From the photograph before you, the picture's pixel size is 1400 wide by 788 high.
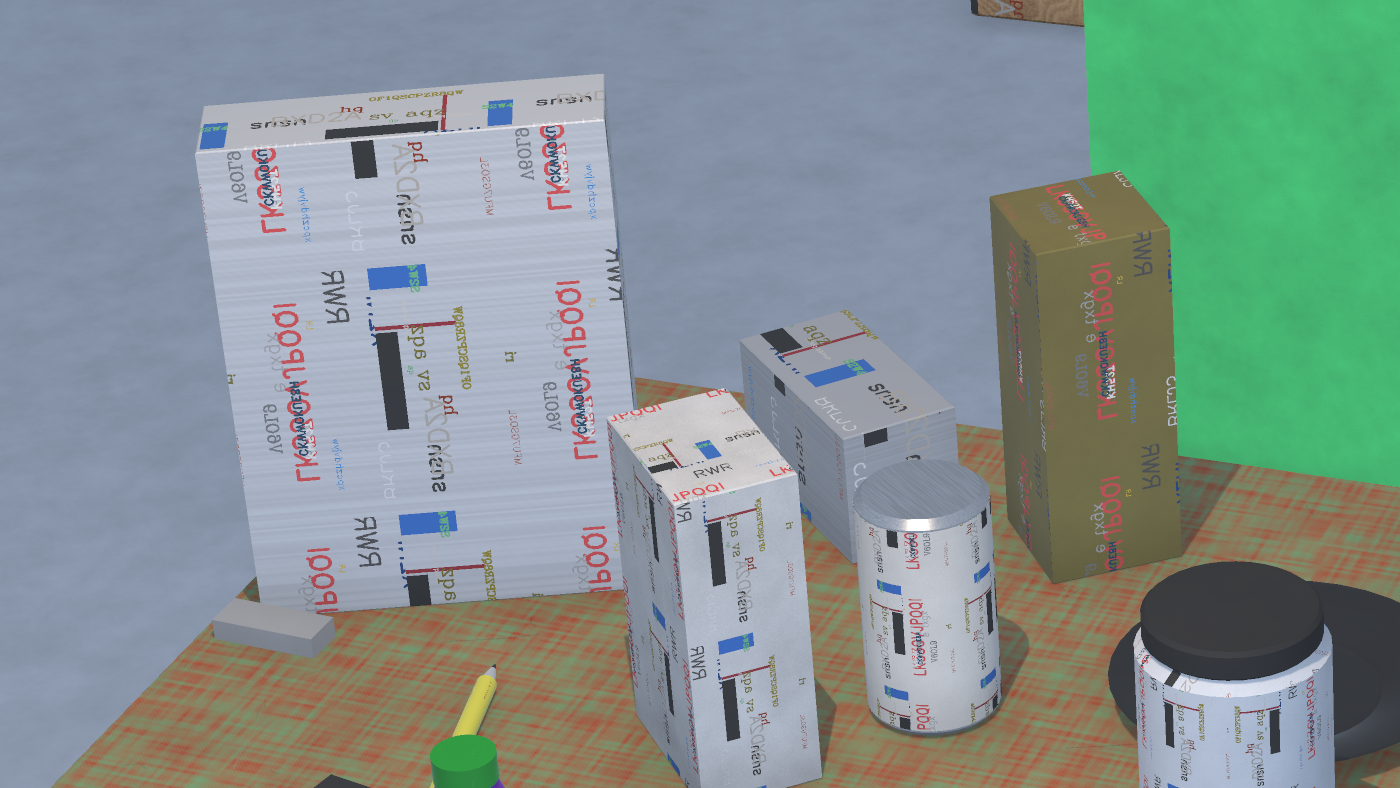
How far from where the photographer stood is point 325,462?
2388mm

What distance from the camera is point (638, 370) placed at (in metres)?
4.08

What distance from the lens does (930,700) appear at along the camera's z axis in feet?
7.45

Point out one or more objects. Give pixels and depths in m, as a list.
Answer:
- jar [1234,681]: 2.059 m

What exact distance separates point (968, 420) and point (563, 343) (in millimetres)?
1625

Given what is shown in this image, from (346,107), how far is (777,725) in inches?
15.05

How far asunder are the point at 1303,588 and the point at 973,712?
23.9cm

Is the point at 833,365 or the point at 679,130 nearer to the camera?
the point at 833,365

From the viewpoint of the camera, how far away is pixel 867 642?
2278 millimetres

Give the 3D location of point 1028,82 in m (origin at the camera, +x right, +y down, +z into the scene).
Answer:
(0.318, -0.301, 4.534)

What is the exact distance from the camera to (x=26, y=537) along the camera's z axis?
3910 millimetres

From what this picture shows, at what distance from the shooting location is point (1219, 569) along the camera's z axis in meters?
2.12

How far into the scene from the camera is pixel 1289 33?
3.60 meters

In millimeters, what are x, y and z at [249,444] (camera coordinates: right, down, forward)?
(-229, 26, 2382)

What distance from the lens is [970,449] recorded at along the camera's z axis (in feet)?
8.30

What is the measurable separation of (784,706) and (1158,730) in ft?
0.71

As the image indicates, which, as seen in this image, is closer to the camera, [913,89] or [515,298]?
[515,298]

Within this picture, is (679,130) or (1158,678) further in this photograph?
(679,130)
